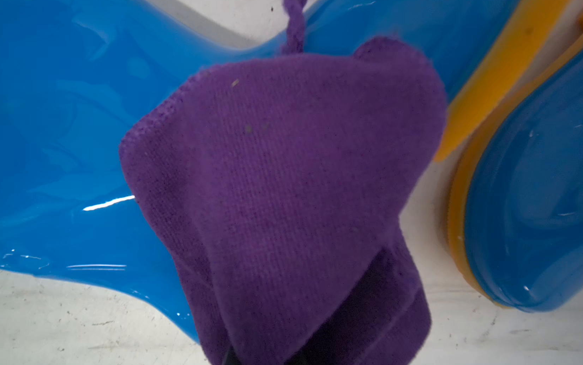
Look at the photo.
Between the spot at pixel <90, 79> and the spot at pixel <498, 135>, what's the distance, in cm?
About 22.9 cm.
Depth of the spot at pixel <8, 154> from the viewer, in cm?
About 10.8 cm.
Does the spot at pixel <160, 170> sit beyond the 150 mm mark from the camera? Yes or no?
No.
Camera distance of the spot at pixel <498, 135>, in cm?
About 15.6 cm.
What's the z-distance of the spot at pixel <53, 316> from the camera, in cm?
About 12.6 cm.
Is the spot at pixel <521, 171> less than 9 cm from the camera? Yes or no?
No.
